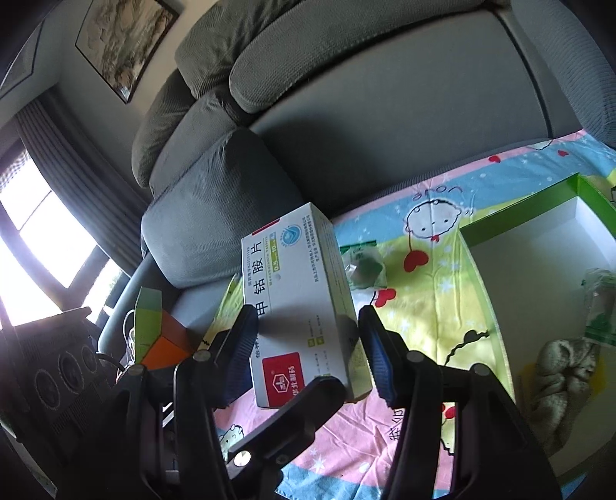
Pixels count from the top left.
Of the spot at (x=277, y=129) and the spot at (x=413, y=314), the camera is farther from the spot at (x=277, y=129).
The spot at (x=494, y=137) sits 37.0 centimeters from the camera.
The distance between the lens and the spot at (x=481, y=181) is 33.0 centimeters.
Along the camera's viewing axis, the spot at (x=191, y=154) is 68.1 centimeters out.
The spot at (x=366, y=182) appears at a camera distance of 58.2 centimeters.
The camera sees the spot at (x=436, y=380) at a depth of 6.0 centimeters.
